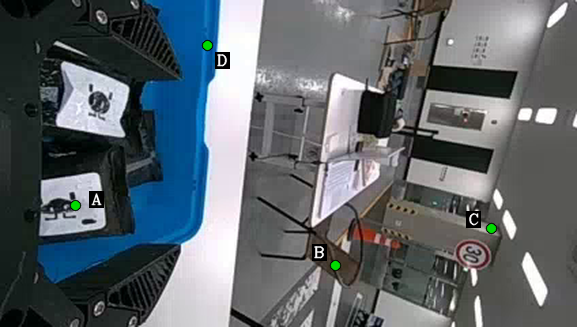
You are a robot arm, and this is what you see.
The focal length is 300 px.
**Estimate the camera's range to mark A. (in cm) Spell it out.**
twenty-five centimetres

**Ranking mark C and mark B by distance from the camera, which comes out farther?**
mark C

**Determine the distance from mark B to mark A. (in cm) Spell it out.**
one hundred eighty-two centimetres

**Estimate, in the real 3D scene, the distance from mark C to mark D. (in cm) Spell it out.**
eight hundred forty-seven centimetres

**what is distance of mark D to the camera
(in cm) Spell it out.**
thirty-four centimetres

